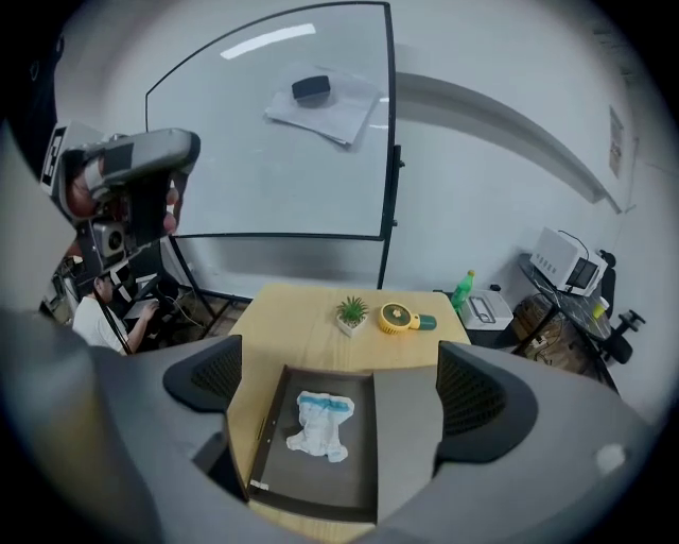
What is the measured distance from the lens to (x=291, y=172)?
48.5 centimetres

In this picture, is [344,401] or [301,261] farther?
[301,261]

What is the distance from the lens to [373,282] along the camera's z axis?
1086 millimetres

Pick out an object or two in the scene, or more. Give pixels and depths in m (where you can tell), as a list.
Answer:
- small plant (352, 311): 0.348 m
- worktop (308, 320): 0.405 m
- open grey box (318, 492)

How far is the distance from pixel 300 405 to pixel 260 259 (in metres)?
1.06

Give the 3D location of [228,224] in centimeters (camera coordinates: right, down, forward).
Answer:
(-49.3, -19.7, 61.6)

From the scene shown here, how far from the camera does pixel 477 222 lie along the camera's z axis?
758 millimetres

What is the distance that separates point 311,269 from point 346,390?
0.89 meters

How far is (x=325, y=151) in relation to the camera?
0.44m

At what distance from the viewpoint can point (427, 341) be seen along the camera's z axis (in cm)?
33.9

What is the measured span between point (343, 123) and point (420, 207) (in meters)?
0.59

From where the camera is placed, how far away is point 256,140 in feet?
1.40

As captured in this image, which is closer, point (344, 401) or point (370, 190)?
point (344, 401)

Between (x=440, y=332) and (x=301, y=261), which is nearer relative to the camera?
(x=440, y=332)

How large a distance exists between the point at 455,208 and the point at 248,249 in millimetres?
1340

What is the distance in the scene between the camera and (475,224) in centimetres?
76.8

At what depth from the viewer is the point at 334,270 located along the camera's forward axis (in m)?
1.07

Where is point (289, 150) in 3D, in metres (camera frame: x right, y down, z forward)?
(-0.165, -0.389, 0.443)
